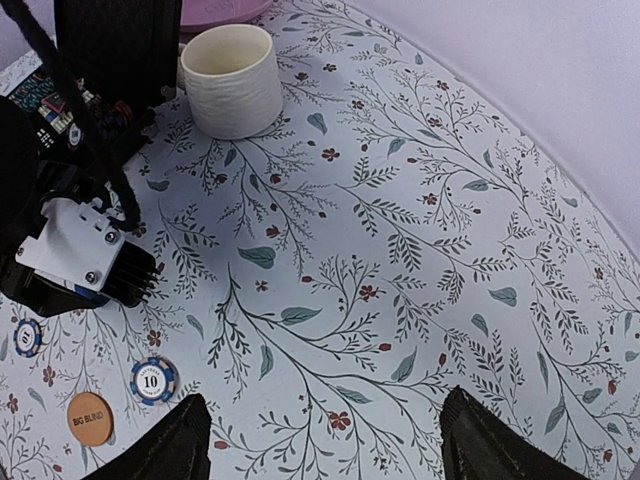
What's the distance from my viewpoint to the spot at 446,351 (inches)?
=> About 10.2 in from the camera.
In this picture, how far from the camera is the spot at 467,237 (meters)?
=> 0.303 m, roughly.
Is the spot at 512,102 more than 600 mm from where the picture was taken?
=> no
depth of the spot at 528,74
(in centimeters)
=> 33.6 cm.
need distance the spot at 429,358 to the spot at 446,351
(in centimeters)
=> Roughly 1.6 cm in a straight line.
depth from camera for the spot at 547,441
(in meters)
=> Close to 0.224 m.
